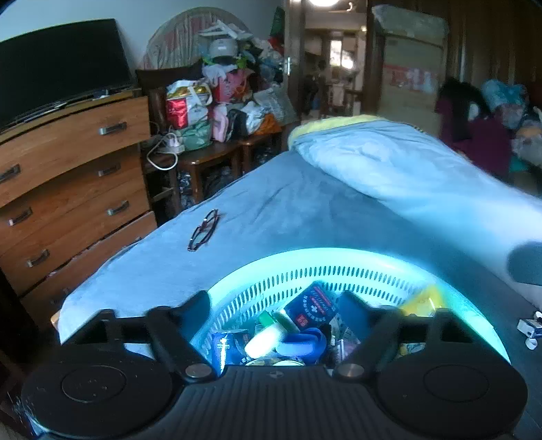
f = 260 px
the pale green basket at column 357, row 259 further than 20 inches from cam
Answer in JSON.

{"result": false}

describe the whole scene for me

A black gripper is over a pale green tub holding a mix of small items, sitting on a bed with a blue-grey sheet. To the left there's a wooden chest of drawers with a dark screen on top. Behind the bed are chairs piled with bags and other stuff, and a pale rumpled cover lies on the right.

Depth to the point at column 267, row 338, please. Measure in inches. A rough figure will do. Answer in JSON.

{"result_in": 9}

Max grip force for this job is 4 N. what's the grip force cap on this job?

It's capped at 4 N.

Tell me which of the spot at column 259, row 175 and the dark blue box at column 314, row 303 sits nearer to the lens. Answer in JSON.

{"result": "dark blue box at column 314, row 303"}

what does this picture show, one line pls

A bedroom seen from a gripper camera, with a pale green tub of small items on the bed and wooden drawers off to the left.

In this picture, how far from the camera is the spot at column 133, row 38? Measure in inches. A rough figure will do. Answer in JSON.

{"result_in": 44}

